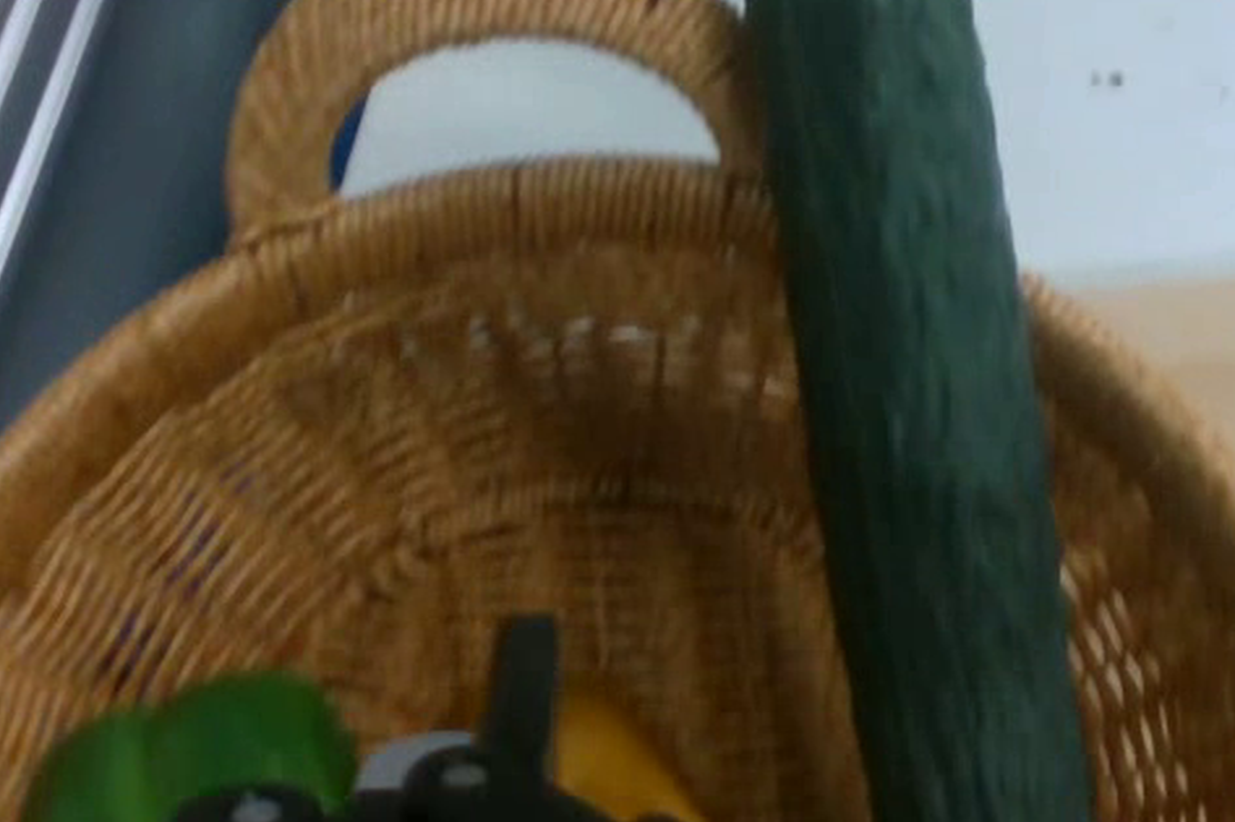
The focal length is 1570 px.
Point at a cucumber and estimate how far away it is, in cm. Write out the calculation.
Position in the image: (907, 301)
Endpoints: (798, 351), (1026, 319)
Size in the image = √((1026 - 798)² + (351 - 319)²) = 230 px
Physical size ≈ 3.6 cm
Distance from the camera = focal length × physical size / size in the image = 1570 × 3.6 / 230 = 24.6 cm
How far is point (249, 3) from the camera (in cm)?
73.7
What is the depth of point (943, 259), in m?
0.241
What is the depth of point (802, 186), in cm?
25.0
